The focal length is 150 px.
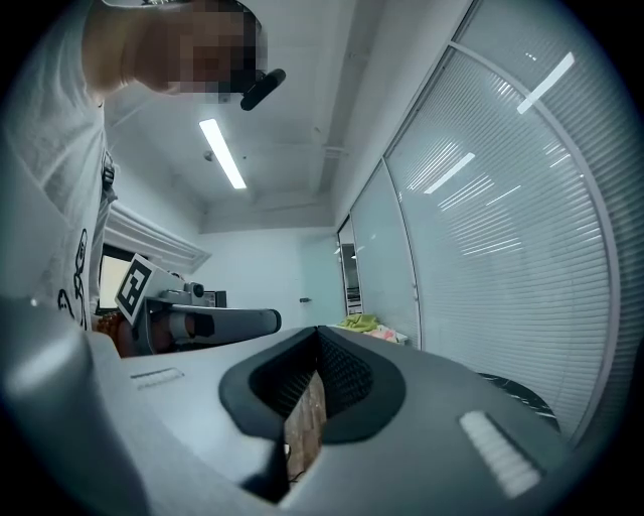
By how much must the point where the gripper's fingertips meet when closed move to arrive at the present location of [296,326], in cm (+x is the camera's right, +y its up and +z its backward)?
(-47.3, -128.9, -266.2)

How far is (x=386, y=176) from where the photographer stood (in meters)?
1.314

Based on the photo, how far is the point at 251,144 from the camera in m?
2.009

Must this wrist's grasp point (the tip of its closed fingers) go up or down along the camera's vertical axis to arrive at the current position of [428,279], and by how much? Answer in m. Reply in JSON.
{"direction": "down", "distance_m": 0.109}

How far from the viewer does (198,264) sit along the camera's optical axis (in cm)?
280.4

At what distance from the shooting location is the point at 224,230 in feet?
10.046

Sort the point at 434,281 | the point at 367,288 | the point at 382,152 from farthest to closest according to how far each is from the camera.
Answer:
the point at 367,288 > the point at 382,152 > the point at 434,281

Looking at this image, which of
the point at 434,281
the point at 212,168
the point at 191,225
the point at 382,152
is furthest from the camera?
the point at 191,225

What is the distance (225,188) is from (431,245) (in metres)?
3.729

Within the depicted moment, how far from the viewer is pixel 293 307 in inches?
111.92

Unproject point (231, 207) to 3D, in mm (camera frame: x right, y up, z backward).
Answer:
(-2109, 1174, -3197)

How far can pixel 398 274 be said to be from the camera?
125.0 cm

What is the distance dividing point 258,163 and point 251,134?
635 mm

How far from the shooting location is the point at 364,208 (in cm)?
185.0

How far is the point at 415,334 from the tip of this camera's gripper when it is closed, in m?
1.302

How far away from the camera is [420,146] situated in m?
0.838

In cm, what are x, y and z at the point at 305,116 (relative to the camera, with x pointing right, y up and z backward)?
(-22.4, 200.3, -170.4)

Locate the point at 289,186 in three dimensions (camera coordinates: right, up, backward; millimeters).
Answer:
(-718, 1575, -3210)

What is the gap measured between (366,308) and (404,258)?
98.4 cm

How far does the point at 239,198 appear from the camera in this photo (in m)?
3.263

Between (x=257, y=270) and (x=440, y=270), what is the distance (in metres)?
2.963

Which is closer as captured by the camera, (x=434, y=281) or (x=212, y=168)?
(x=434, y=281)

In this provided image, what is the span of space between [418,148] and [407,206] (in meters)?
0.452

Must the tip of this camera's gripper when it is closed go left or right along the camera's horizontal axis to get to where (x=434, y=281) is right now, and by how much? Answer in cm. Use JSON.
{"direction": "right", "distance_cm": 77.1}

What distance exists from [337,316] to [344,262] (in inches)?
43.31

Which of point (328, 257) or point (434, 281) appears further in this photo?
point (328, 257)

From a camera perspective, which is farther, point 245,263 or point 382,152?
point 245,263
